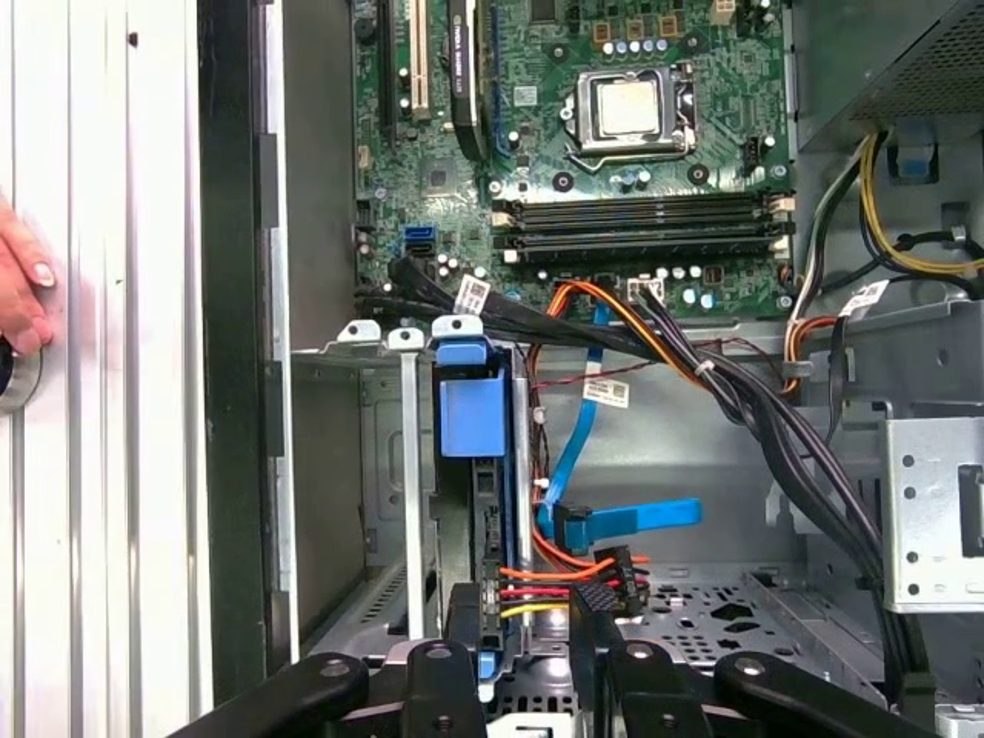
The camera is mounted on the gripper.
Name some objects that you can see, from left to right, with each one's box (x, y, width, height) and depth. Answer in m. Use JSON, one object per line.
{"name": "green motherboard", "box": [355, 0, 438, 318], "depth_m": 0.353}
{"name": "silver metal bracket", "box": [386, 327, 43, 313], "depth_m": 0.210}
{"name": "silver metal bracket", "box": [432, 315, 52, 25], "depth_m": 0.209}
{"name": "silver metal bracket", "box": [883, 418, 101, 195], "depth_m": 0.190}

